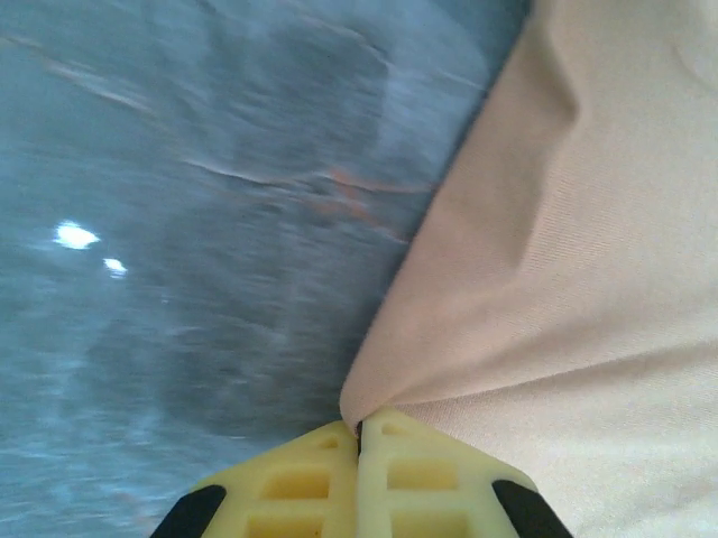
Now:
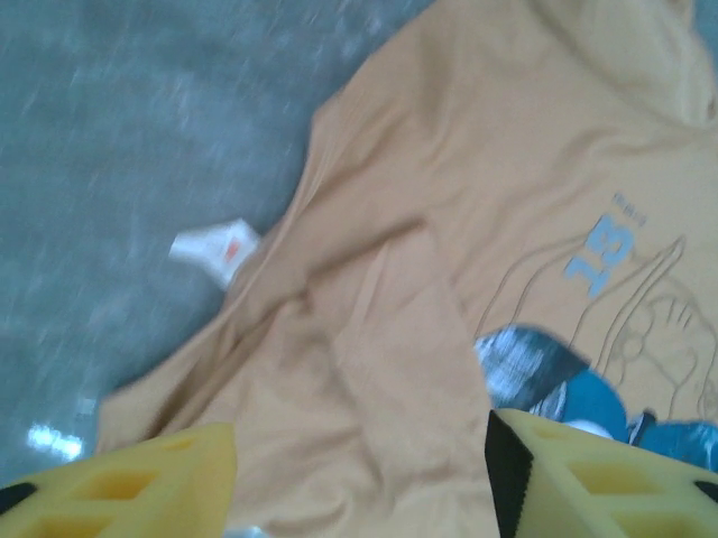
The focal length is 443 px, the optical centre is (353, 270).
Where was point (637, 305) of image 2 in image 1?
out of view
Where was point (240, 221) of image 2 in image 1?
out of view
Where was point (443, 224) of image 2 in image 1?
out of view
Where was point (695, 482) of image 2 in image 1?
on the gripper
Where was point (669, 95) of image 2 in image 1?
out of view
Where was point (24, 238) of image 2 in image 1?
out of view
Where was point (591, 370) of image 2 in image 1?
out of view
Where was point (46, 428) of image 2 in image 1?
out of view
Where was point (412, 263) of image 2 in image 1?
out of view
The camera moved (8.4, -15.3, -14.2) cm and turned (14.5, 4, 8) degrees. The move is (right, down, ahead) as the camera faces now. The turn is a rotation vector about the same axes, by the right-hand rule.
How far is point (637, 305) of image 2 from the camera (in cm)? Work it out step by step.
Match in image 1: out of view, so can't triangulate
Depth by eye ~ 26.8 cm
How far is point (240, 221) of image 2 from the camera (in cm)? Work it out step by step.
Match in image 1: out of view, so can't triangulate
Depth by eye ~ 21.4 cm
